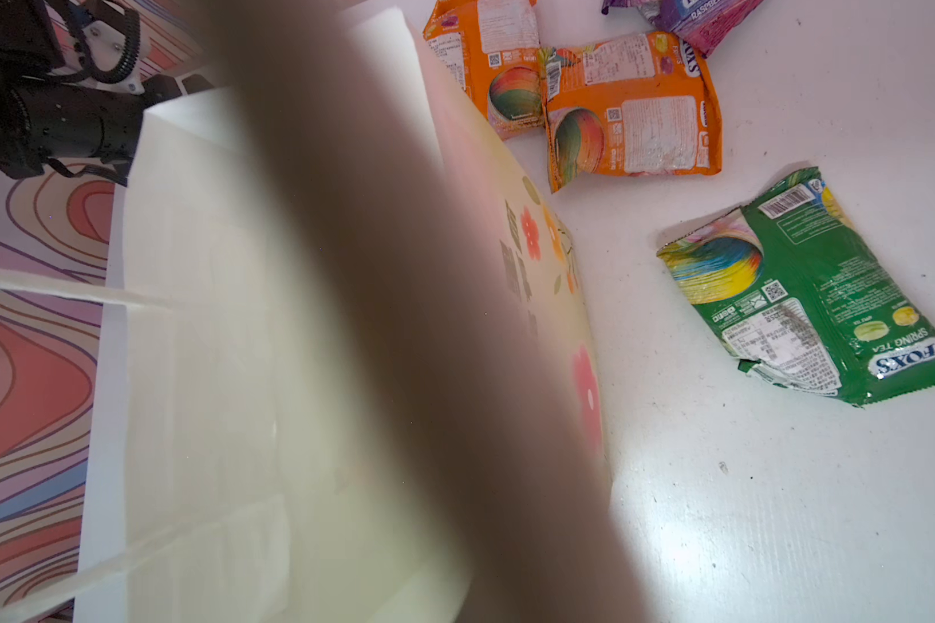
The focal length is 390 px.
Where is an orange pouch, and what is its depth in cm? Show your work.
Location: (632, 103)
Edges: (546, 118), (717, 99)
Apparent size = √((717 − 546)² + (118 − 99)²) = 172 px
Real size ≈ 14.7 cm
Distance = focal length × real size / apparent size = 390 × 14.7 / 172 = 33.3 cm
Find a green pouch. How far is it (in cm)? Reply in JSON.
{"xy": [781, 278], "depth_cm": 27.5}
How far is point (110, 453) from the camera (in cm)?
51.8
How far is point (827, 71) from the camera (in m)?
0.316
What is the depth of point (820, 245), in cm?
27.6
